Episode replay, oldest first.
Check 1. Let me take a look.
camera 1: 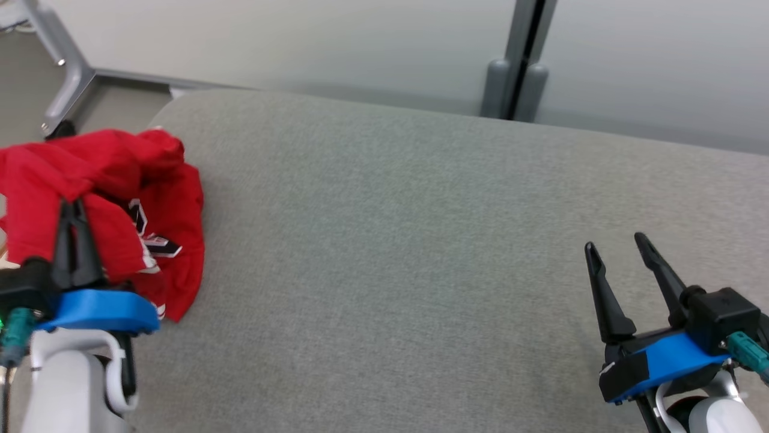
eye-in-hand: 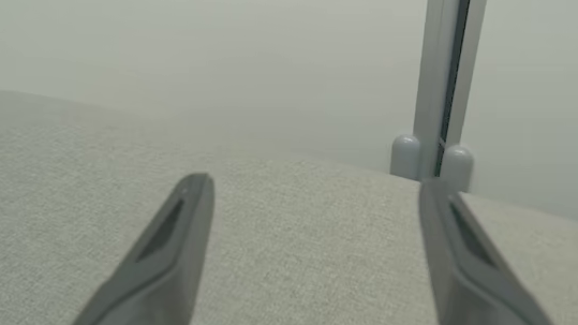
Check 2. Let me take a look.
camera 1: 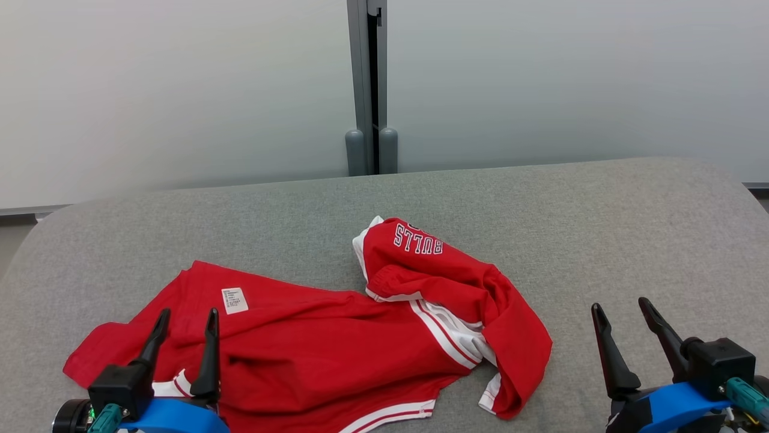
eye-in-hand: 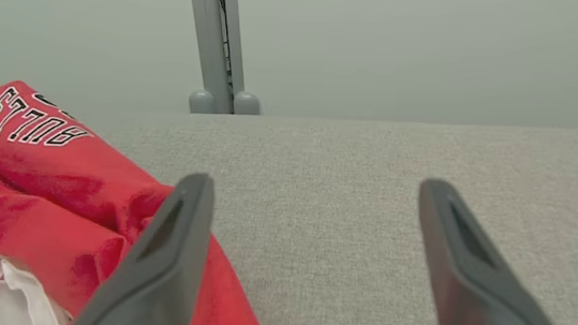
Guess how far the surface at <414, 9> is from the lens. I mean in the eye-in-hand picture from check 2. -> 68.0 centimetres.
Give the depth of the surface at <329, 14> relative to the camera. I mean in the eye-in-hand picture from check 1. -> 66.0 centimetres.
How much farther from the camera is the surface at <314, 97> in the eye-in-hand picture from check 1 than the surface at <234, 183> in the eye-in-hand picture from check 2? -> 35.7 centimetres.
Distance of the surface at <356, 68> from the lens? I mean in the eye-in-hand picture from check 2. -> 74.1 centimetres.
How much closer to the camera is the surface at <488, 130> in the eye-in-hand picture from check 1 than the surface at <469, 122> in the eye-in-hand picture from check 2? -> 12.2 centimetres.
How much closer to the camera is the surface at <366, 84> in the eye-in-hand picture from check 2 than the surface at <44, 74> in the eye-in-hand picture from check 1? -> 24.4 centimetres.
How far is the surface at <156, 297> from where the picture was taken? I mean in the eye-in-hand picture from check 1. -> 7.7 centimetres.
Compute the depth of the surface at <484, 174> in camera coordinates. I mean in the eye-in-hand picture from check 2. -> 38.7 centimetres.
